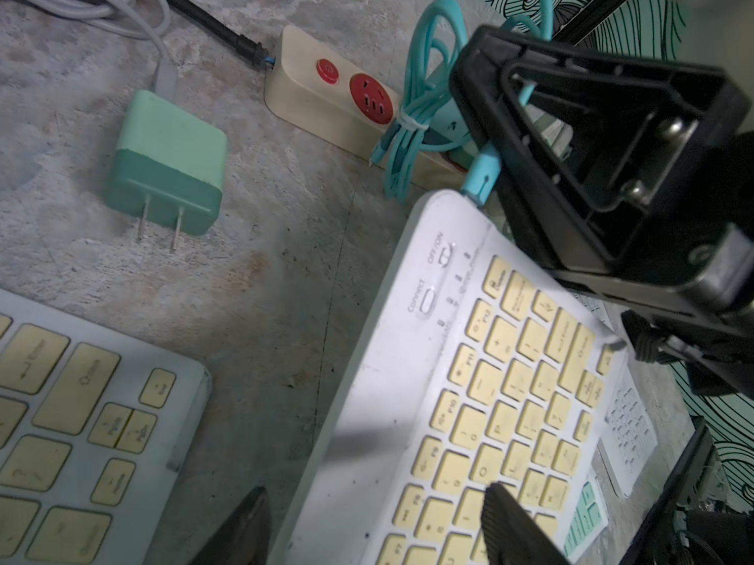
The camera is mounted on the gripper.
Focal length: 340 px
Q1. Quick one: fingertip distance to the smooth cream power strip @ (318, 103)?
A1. about 21.3 cm

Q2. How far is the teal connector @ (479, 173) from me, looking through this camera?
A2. about 11.6 cm

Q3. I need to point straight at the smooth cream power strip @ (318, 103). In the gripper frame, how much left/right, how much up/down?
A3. 3.8 cm to the left / 9.6 cm up

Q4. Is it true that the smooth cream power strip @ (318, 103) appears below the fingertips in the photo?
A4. no

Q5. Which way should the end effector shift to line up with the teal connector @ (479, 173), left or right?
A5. right

